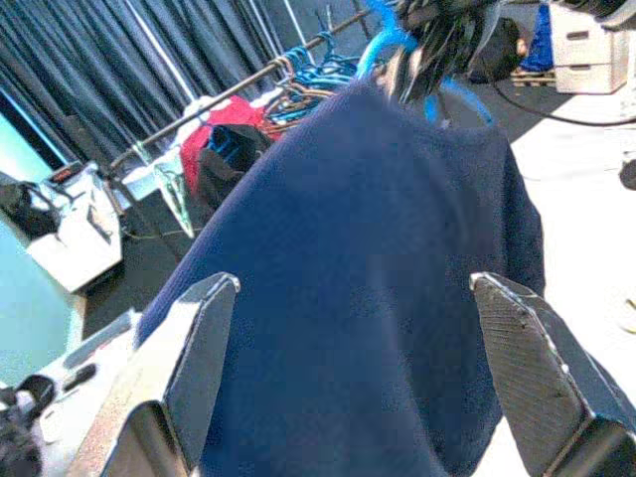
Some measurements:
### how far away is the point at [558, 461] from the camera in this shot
7.3 centimeters

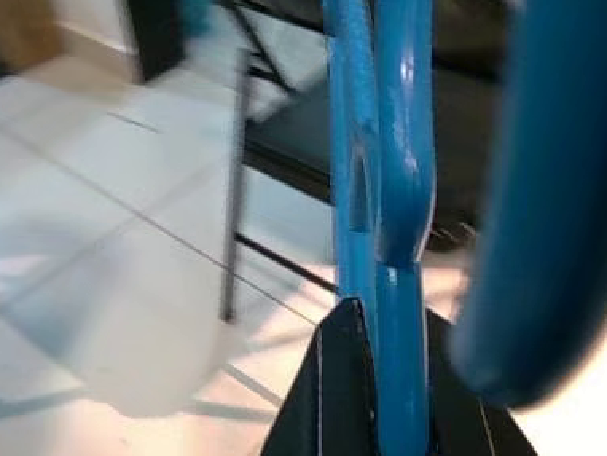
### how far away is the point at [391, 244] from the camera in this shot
7.4 centimeters

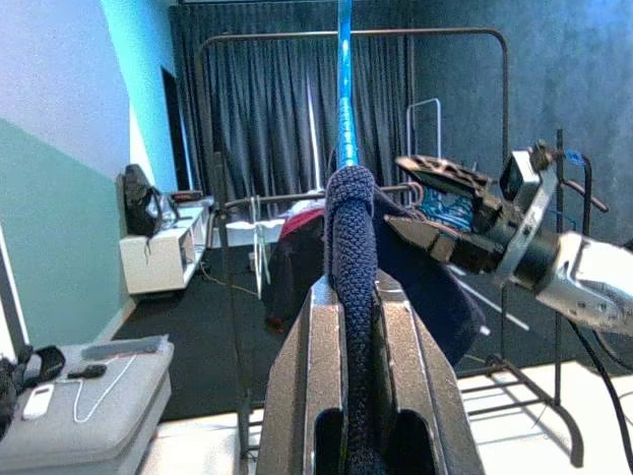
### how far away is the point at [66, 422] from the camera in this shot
94.2 centimeters

